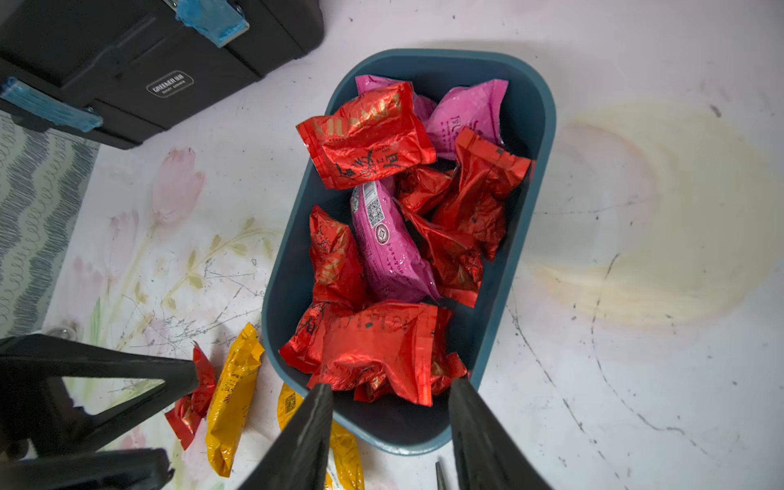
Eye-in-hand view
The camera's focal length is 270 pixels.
Prompt: The yellow-orange packet at (235, 388) never gets reached by a sideways scan starting at the image centre if the scan goes which way, right or left?
Response: right

Prompt: Would a small move of the gripper to the camera's right take it farther from the yellow-orange packet at (235, 388)?
Response: yes

